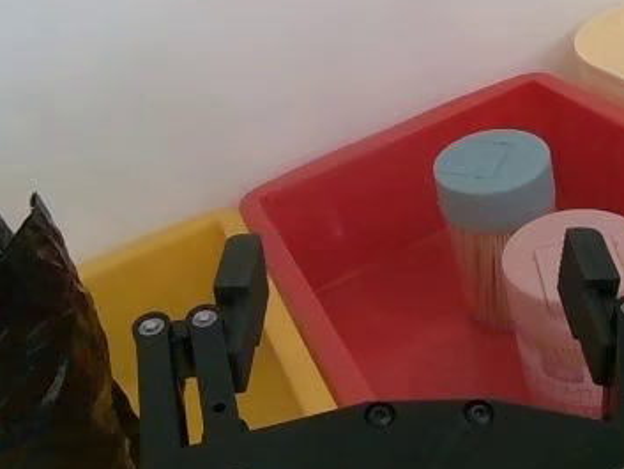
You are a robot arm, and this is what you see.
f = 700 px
Can you tell if point (x=578, y=353) is closer to the camera than point (x=241, y=87)? (Y/N)
Y
distance camera point (x=343, y=85)
In mm, please.
369 millimeters
Work out how far point (x=343, y=85) is from point (x=538, y=374). In mm, please.
187 millimeters
